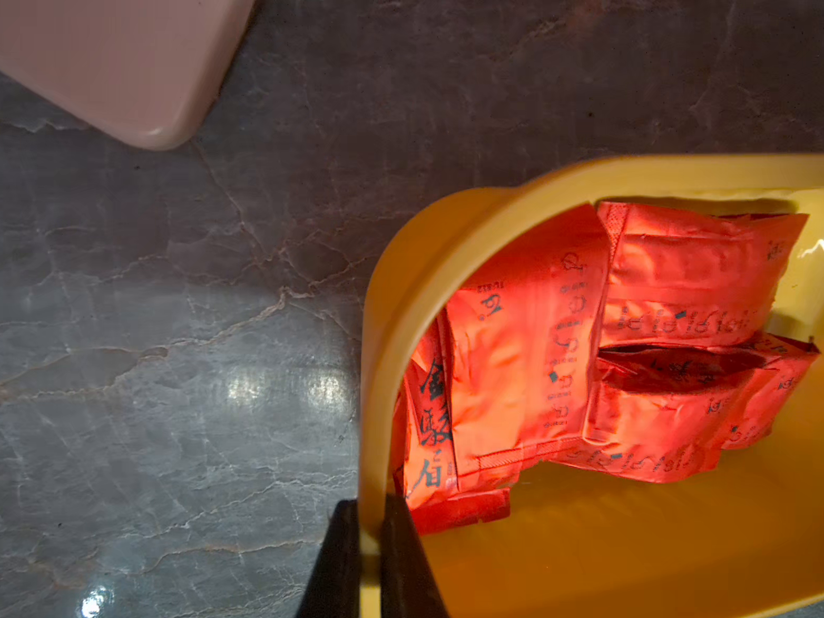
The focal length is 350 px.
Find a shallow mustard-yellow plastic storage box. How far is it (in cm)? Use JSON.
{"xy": [713, 551], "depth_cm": 15.7}
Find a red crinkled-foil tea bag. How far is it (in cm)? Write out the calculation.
Location: (695, 268)
Edges: (702, 215), (702, 346)
Span in pixels = 346 − 215 = 131 px
Physical span ≈ 5.2 cm
Depth = focal length × physical span ÷ span in pixels = 350 × 5.2 ÷ 131 = 13.9 cm
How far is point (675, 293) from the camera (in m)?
0.136
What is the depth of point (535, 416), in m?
0.131
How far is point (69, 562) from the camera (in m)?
0.169
